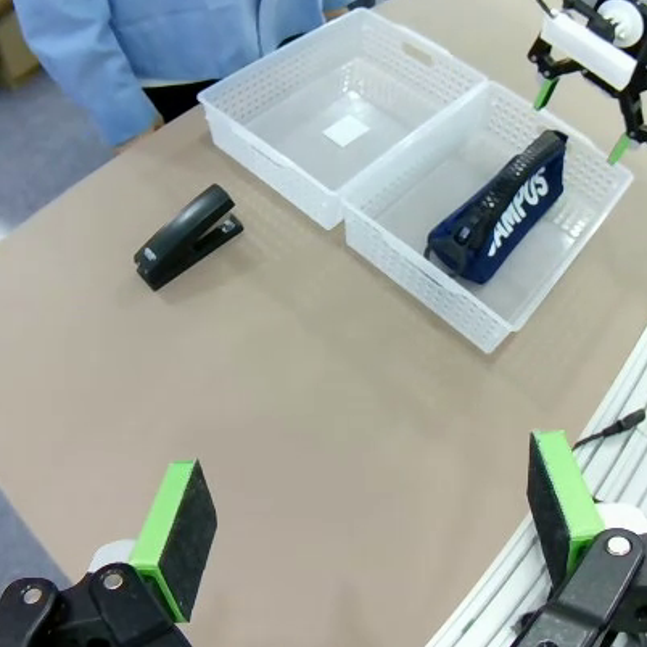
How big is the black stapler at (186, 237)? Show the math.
Actual size ≈ 11.7 cm
Edge pixels: (139, 274), (233, 203)
Size in pixels = √((233 - 139)² + (274 - 203)²) = 118 px
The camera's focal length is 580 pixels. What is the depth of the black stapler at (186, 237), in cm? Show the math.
Distance from the camera = focal length · actual size / size in pixels = 580 · 11.7 / 118 = 57.5 cm
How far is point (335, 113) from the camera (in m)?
0.726
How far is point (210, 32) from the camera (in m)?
0.683
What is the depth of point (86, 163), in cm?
186.4
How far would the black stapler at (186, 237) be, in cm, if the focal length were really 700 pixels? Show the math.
Distance from the camera = focal length · actual size / size in pixels = 700 · 11.7 / 118 = 69.4 cm
